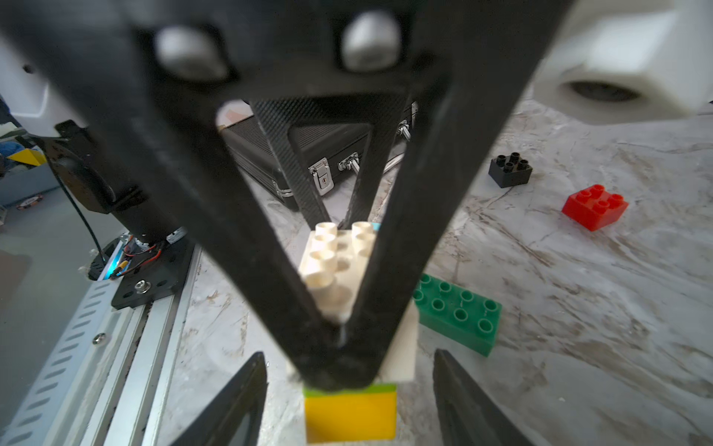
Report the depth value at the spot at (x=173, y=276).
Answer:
~10.6 inches
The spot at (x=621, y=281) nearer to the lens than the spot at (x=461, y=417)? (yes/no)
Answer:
no
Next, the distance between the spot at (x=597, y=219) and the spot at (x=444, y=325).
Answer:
~7.0 inches
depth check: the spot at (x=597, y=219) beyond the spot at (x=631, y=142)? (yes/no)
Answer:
no
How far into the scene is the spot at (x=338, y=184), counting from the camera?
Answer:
~13.9 inches
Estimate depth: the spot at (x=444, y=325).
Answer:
~7.1 inches
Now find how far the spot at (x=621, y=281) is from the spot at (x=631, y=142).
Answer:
~8.9 inches
